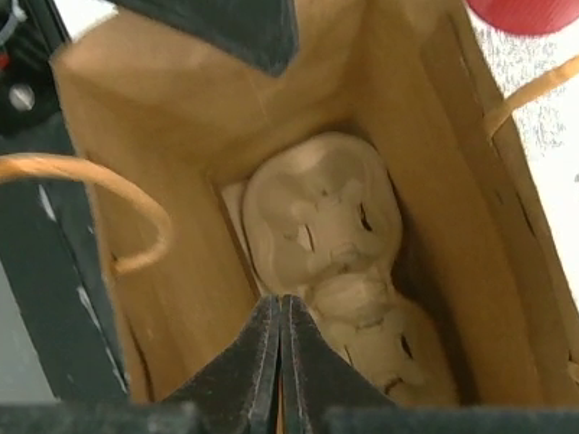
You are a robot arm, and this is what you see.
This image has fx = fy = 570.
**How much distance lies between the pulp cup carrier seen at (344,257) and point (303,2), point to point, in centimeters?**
19.1cm

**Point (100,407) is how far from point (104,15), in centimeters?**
49.1cm

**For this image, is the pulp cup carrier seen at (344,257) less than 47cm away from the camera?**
Yes

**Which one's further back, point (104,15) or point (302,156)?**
Point (104,15)

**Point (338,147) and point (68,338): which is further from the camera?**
Point (68,338)

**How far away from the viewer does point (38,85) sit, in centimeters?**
46.3cm

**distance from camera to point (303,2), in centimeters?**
20.3cm

